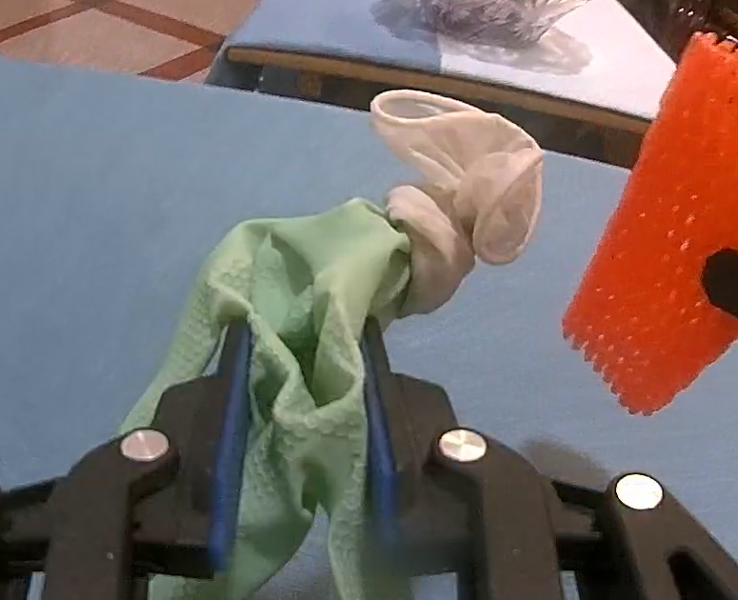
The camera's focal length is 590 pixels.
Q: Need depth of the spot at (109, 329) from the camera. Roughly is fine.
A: 28 centimeters
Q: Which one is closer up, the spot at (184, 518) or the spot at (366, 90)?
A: The spot at (184, 518)
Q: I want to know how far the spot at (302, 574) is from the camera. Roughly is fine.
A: 21 centimeters
